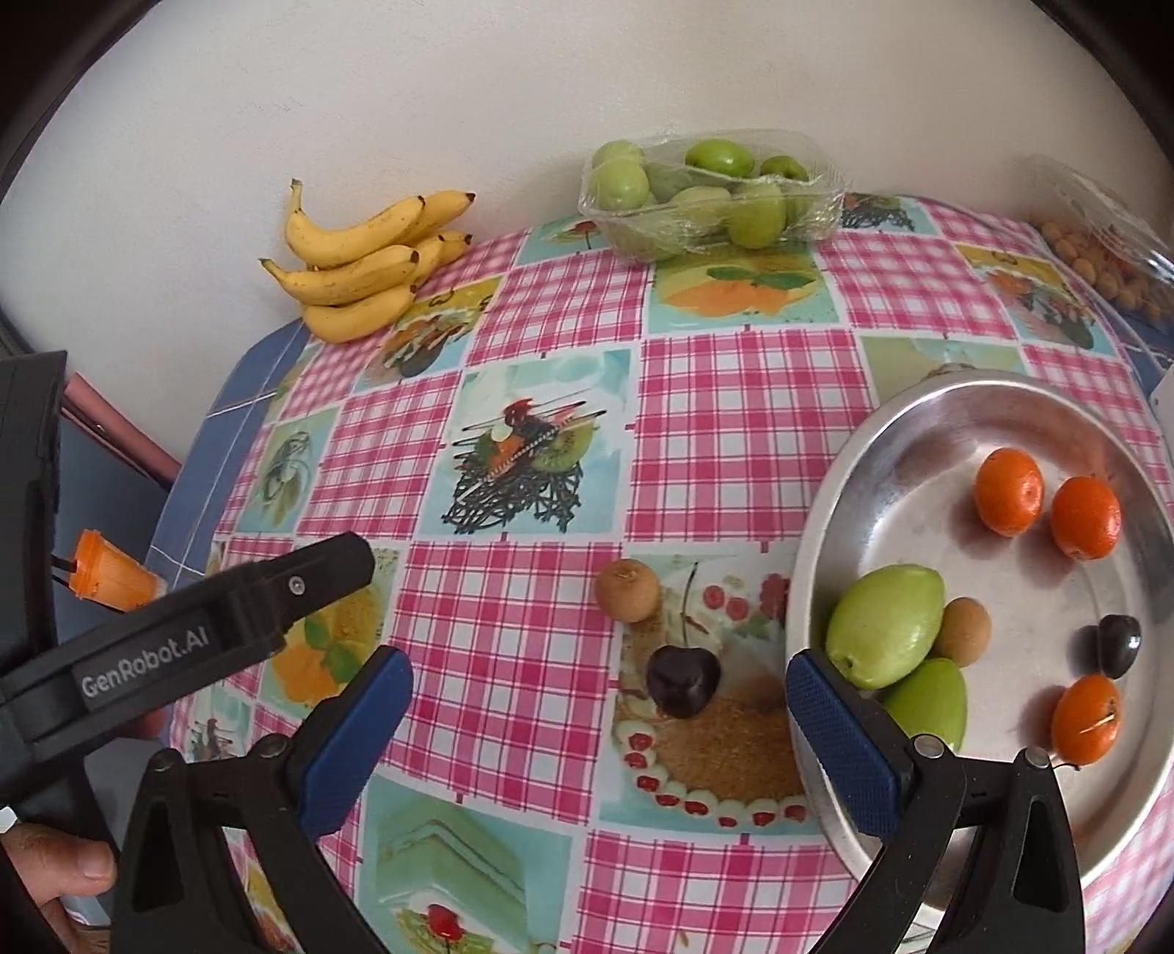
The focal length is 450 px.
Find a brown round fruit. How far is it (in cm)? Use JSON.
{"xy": [625, 588], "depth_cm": 16.9}
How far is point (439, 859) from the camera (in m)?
0.16
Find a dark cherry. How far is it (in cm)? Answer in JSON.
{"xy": [682, 677], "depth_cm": 15.2}
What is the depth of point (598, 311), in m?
0.27
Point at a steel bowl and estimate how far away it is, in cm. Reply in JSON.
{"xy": [894, 498], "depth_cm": 16.4}
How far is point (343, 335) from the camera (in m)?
0.37
